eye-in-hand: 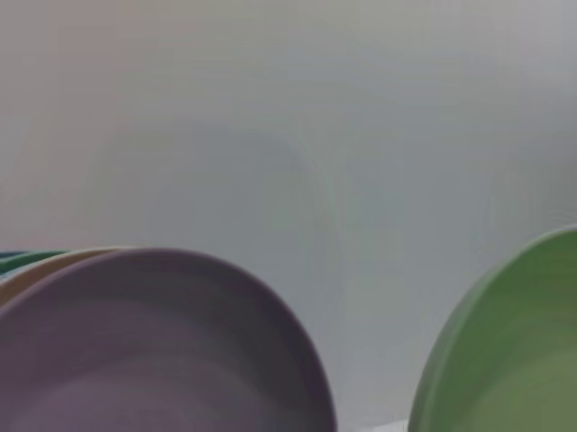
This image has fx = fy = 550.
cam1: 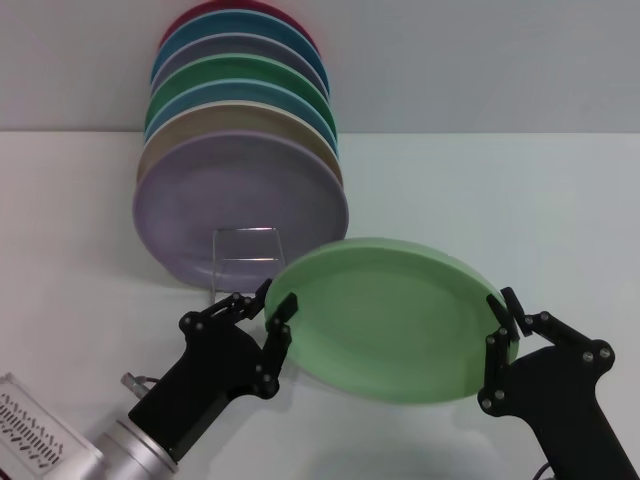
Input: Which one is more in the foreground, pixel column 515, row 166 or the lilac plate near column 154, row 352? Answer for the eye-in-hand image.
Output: The lilac plate near column 154, row 352.
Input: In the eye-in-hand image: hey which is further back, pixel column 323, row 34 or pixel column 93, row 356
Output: Pixel column 323, row 34.
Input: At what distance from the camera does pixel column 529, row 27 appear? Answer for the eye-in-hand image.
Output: About 55.7 cm.
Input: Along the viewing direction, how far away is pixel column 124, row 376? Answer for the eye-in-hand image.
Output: About 26.0 cm.
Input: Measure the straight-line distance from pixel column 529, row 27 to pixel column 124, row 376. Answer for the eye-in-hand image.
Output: About 51.3 cm.
